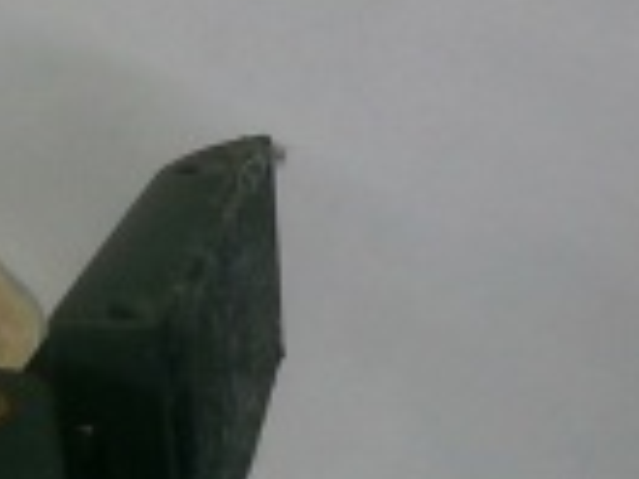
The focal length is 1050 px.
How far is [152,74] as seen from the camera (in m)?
0.244

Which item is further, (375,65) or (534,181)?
(375,65)

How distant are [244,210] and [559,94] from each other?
0.130 m

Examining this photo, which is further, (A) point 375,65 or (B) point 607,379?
(A) point 375,65

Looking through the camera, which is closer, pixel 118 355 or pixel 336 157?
pixel 118 355

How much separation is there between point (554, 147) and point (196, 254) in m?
0.134

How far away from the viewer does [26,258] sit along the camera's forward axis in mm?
227

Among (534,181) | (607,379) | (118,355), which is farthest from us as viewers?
(534,181)

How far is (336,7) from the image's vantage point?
0.240 metres

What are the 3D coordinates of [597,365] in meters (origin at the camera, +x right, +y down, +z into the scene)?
(0.048, 0.022, 0.179)

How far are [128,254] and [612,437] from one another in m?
0.112

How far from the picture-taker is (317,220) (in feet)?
0.693

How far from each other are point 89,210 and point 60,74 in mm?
42

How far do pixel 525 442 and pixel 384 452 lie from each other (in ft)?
0.079

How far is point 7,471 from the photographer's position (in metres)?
0.068

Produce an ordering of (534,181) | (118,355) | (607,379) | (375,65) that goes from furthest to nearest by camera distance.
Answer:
(375,65), (534,181), (607,379), (118,355)

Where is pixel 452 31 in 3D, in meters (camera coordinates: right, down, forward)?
(0.029, -0.046, 0.227)

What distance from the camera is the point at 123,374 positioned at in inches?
2.93

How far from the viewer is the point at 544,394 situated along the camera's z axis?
17.9cm

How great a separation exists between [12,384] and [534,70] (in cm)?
16.1

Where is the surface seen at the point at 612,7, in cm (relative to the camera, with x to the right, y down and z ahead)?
(6.3, -5.0, 21.8)

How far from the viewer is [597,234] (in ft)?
0.629

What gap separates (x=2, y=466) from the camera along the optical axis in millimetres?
68
